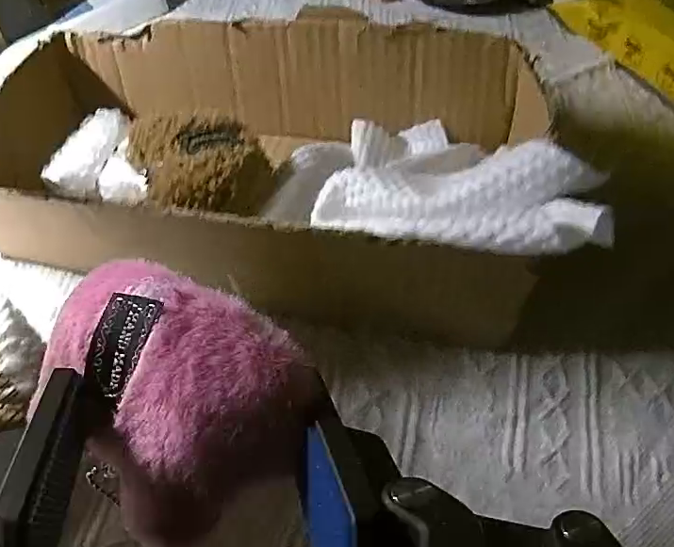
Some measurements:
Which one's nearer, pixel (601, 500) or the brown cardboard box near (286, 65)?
pixel (601, 500)
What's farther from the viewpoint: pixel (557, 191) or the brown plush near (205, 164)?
brown plush near (205, 164)
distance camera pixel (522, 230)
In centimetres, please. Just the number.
15.7
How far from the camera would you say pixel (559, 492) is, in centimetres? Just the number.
19.2
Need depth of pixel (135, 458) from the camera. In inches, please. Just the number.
4.1
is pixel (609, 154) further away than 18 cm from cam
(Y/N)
Y
